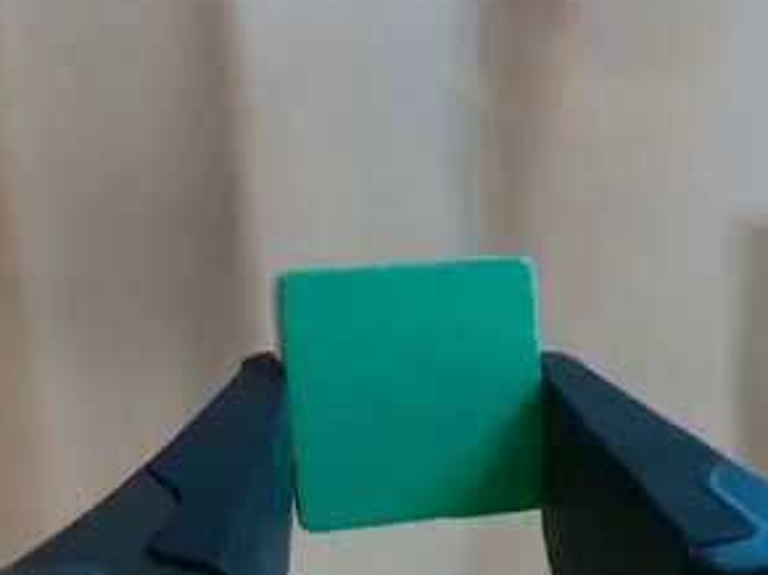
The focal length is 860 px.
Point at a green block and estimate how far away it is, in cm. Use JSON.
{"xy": [405, 336], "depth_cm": 9.7}
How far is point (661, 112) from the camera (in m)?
0.15
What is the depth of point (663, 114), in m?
0.15
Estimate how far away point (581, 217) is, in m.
0.15
